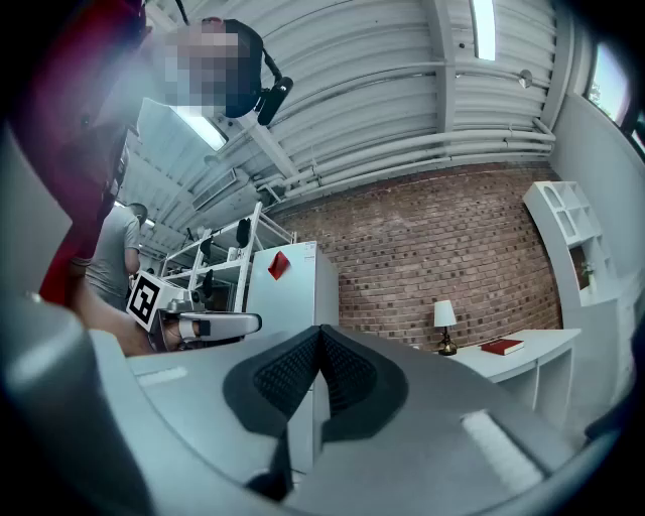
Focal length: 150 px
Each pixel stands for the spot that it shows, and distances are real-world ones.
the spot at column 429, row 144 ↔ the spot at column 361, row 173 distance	0.84m
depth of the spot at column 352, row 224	1.60m
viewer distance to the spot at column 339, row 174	1.58m
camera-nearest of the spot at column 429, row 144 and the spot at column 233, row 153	the spot at column 429, row 144
